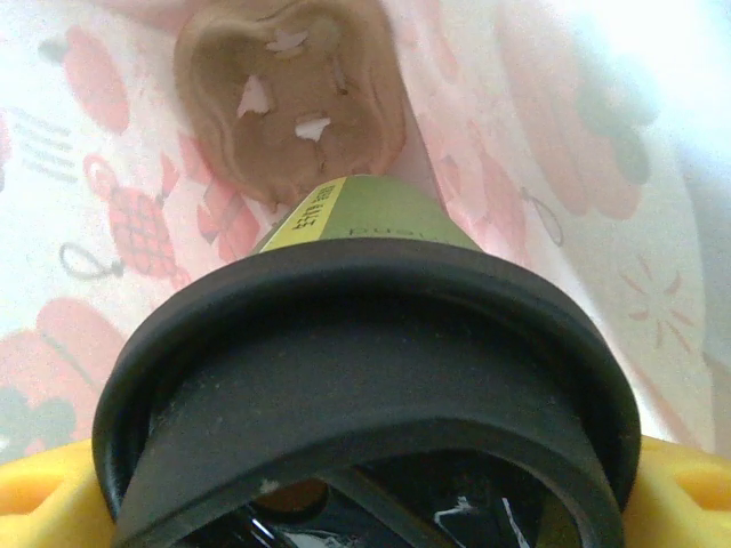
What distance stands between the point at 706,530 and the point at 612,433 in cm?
1.6

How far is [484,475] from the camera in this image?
3.05 inches

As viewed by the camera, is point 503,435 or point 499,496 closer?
point 503,435

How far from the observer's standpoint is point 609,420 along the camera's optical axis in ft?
0.22

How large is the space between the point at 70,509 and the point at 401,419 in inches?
1.90

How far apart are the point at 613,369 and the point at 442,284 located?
1.11 inches

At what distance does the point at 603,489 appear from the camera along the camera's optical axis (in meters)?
0.06

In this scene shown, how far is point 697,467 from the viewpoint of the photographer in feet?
0.22

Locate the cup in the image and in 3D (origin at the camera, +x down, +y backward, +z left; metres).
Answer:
(368, 216), at (-0.012, -0.089, -0.001)

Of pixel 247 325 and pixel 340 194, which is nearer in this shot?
pixel 247 325

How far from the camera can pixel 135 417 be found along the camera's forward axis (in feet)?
0.22

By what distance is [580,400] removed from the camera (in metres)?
0.07

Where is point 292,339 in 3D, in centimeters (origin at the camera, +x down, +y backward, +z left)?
(0.8, -6.0, 1.0)

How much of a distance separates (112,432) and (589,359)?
70 mm

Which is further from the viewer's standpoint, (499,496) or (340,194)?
(340,194)

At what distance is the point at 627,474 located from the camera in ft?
0.22

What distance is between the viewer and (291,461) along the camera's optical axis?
0.05 m

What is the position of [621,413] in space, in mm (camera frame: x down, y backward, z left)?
(20, -66, -38)
